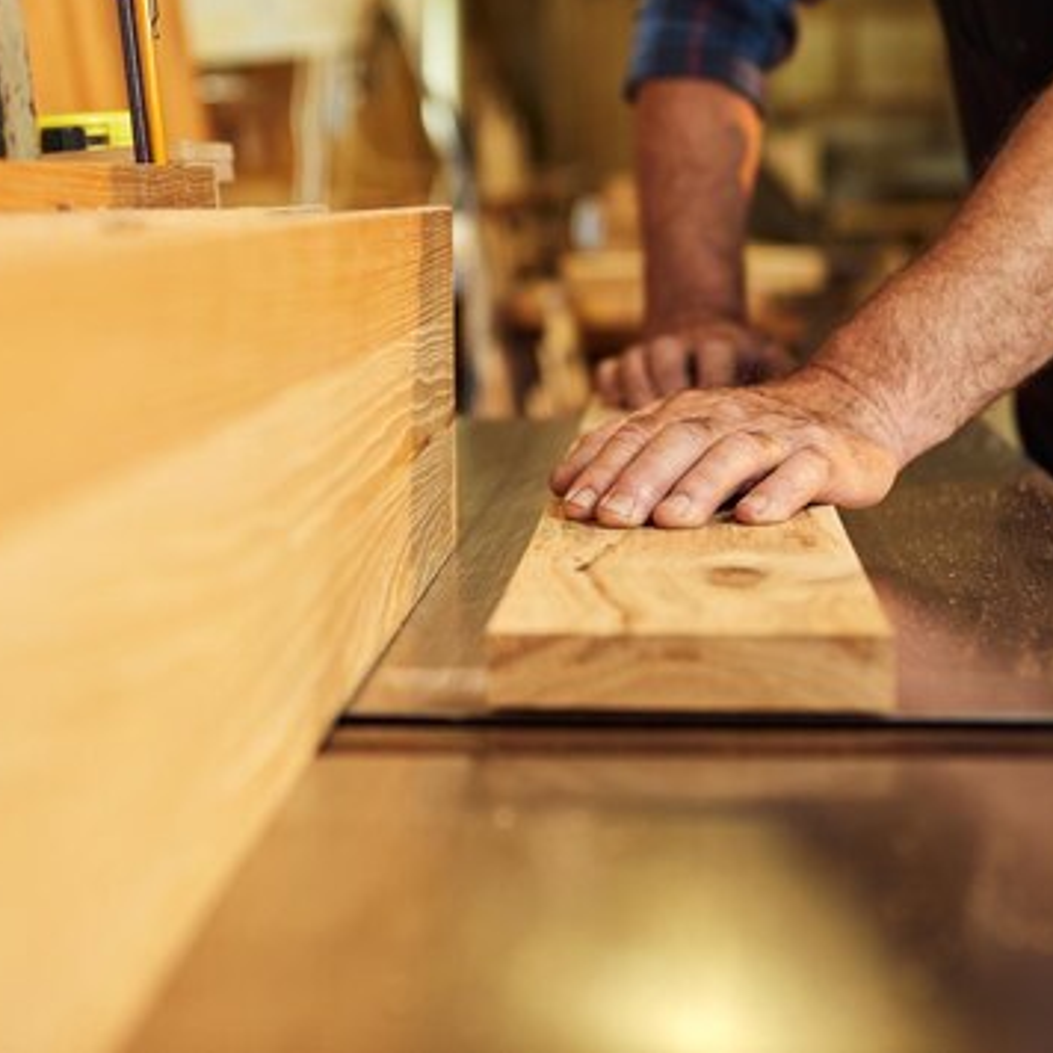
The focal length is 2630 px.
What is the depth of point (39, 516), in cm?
72.9
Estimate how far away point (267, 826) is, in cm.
86.9
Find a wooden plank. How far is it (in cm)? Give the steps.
Location: (690, 619)
Endpoints: (492, 619), (885, 622)
Span in the image = √((885 − 492)² + (622 − 619)²) = 393 px
Actual span ≈ 14.0 cm
Distance = focal length × actual span / span in the image = 2630 × 14.0 / 393 = 93.7 cm
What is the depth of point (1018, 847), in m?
0.850
